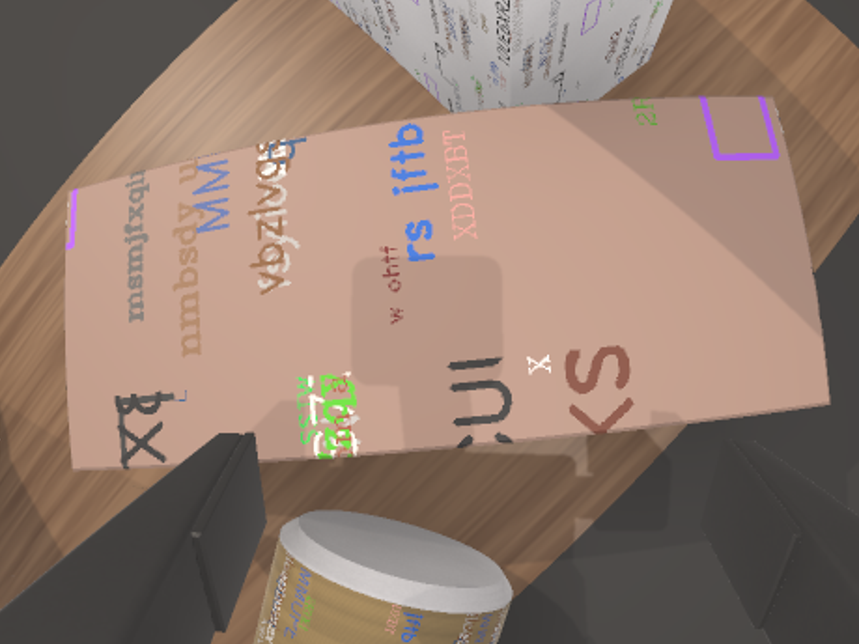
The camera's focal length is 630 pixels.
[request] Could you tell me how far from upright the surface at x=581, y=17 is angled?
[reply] approx. 0 degrees
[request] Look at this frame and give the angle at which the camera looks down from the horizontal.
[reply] approx. 80 degrees
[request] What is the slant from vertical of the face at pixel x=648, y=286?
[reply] approx. 90 degrees
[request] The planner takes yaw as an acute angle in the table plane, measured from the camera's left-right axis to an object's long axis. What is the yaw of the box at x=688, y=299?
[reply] approx. 5 degrees
